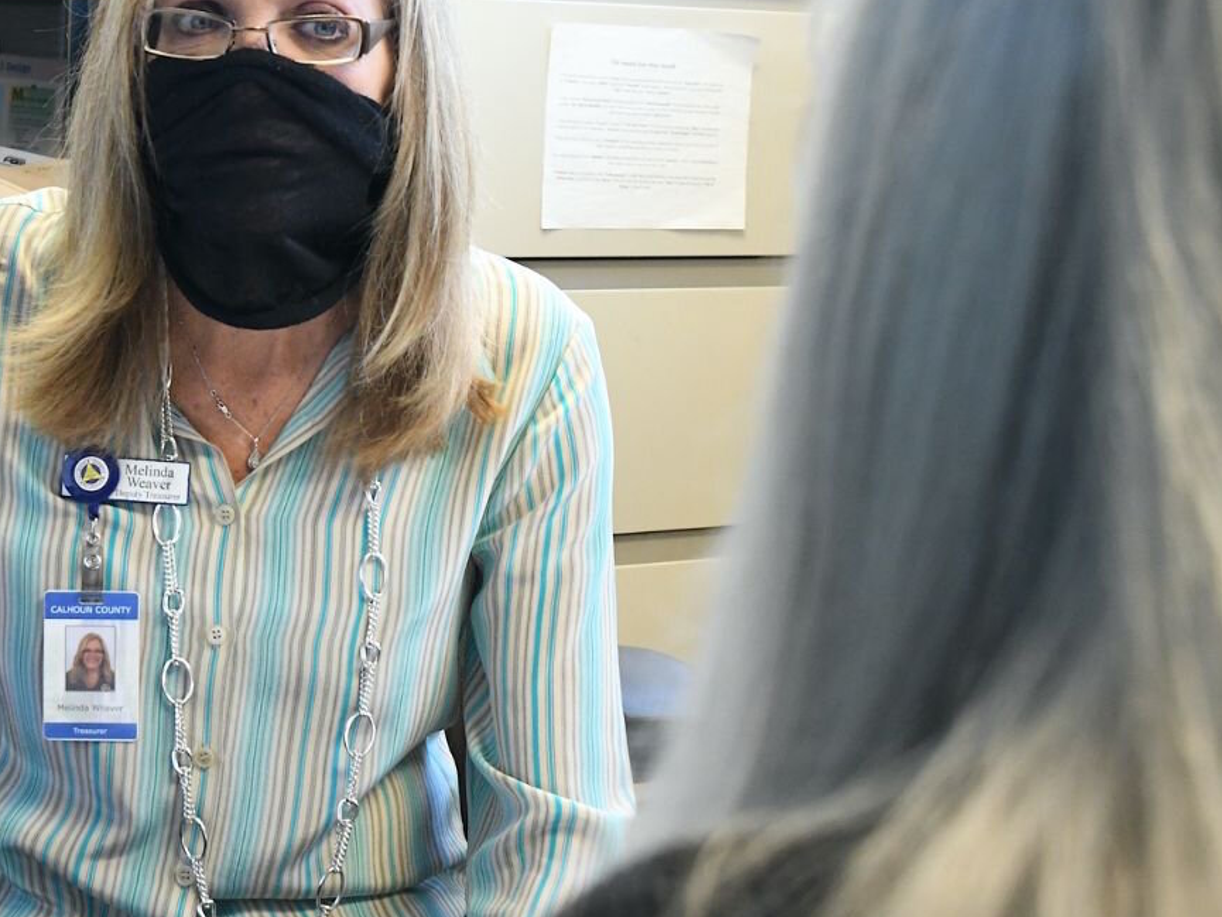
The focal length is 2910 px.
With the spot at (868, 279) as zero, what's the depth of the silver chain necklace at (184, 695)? Approx. 0.69 m
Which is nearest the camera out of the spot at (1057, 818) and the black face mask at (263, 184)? The spot at (1057, 818)
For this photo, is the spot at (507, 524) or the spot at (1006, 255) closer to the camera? The spot at (1006, 255)
